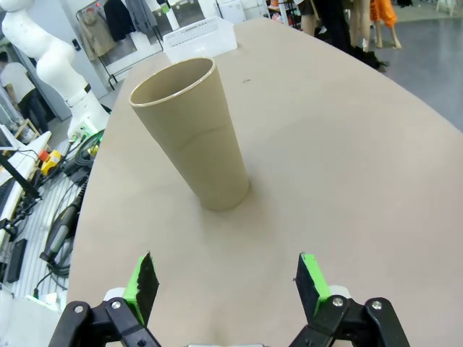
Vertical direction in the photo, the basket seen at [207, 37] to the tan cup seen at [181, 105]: down.
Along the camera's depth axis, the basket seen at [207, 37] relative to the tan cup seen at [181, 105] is farther.
